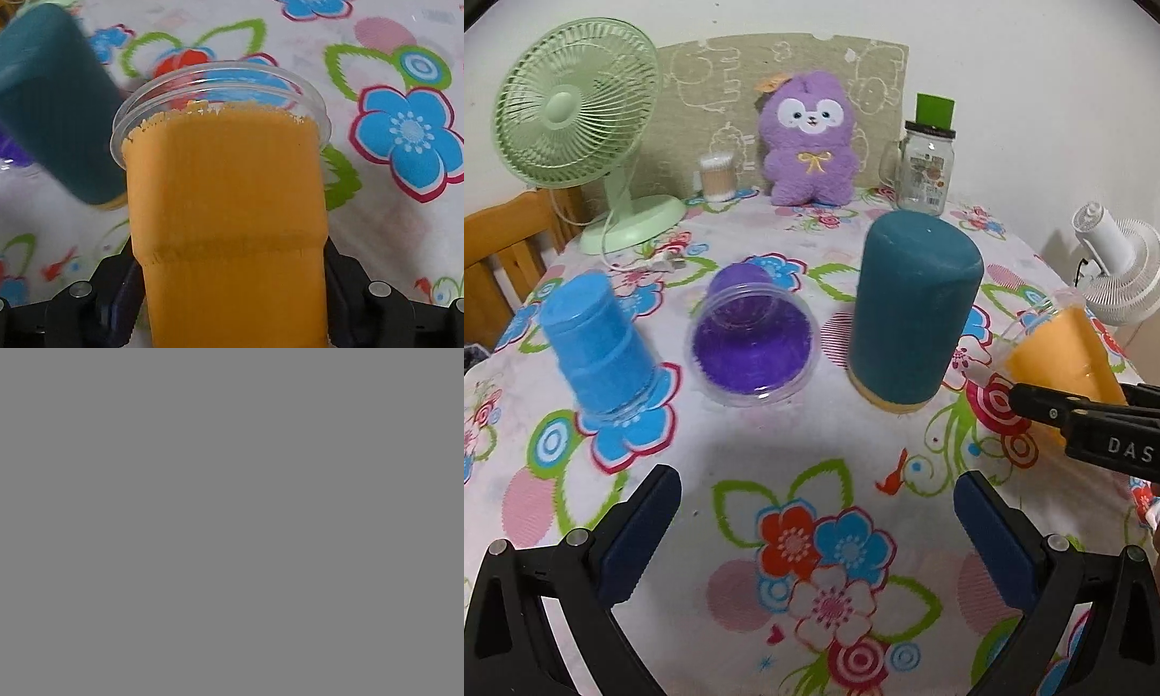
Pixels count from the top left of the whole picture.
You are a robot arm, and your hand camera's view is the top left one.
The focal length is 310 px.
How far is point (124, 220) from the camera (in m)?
0.167
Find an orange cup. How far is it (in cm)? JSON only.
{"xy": [231, 234], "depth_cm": 7.2}
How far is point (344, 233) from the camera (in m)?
0.139
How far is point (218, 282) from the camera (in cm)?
7.0
